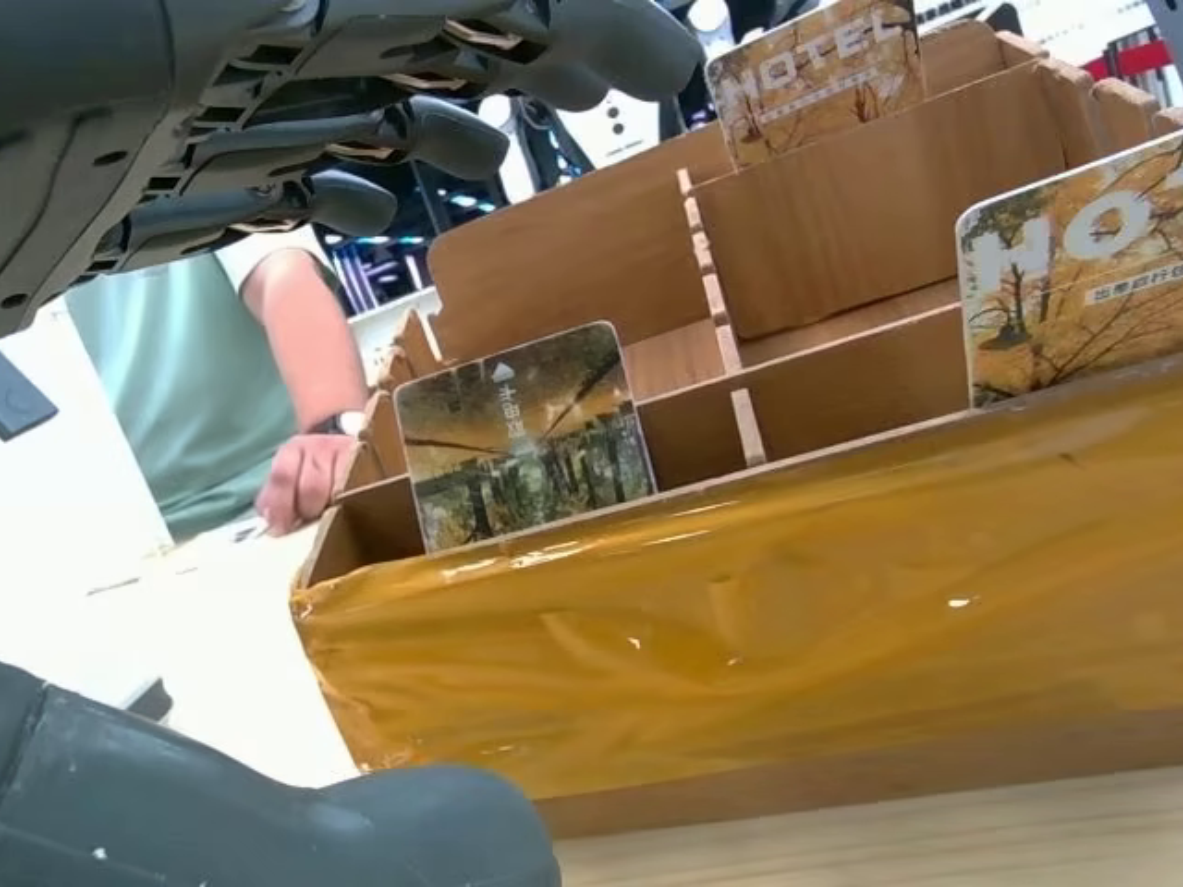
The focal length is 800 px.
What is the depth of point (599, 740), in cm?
16.1
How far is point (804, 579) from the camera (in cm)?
13.9
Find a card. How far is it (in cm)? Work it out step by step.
Position in the image: (525, 451)
Edges: (410, 466), (635, 406)
Span in the image = √((635 − 410)² + (466 − 406)²) = 233 px
True span ≈ 5.3 cm
Depth = focal length × true span ÷ span in the image = 800 × 5.3 ÷ 233 = 18.2 cm
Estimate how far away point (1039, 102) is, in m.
0.215
